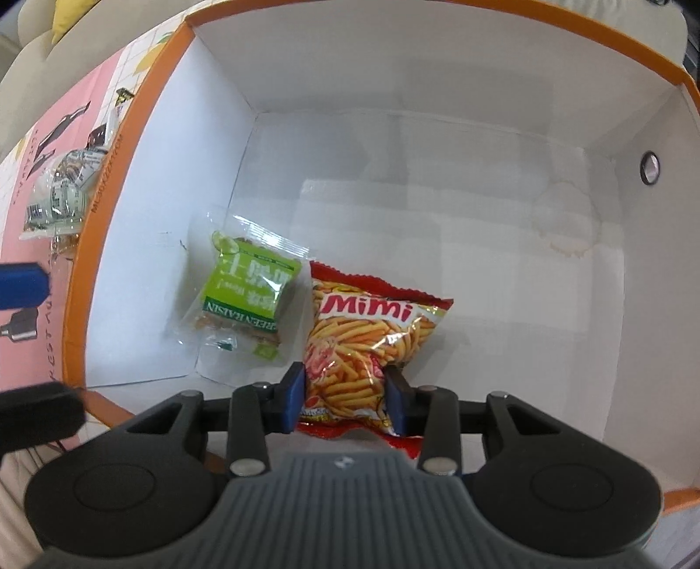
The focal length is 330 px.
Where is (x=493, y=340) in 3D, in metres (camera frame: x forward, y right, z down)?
(0.179, 0.087, 0.027)

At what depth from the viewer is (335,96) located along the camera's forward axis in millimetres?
196

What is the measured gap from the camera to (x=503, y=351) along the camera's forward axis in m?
0.177

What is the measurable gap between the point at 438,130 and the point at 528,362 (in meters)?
0.163

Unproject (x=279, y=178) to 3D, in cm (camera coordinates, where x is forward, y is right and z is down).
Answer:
(21.7, -4.6, -8.2)

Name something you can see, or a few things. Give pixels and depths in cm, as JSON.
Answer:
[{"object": "green raisin packet", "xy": [249, 289], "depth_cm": 16.2}, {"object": "orange-rimmed white box", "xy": [130, 167], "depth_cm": 12.5}, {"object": "red Mimi snack bag", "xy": [362, 331], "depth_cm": 13.8}]

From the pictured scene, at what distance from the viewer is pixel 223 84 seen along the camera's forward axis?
177 mm

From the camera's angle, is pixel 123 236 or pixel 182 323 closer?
pixel 123 236

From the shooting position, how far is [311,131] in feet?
0.712

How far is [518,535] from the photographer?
37mm

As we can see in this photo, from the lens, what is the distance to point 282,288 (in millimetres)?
171

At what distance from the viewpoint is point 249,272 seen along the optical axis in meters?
0.162

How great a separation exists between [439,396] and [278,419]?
0.162 ft

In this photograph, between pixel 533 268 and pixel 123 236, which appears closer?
pixel 123 236

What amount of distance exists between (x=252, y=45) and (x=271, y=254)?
0.128 m

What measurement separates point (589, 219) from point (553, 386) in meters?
0.115

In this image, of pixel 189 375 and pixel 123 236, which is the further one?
pixel 189 375

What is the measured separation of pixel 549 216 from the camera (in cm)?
18.0
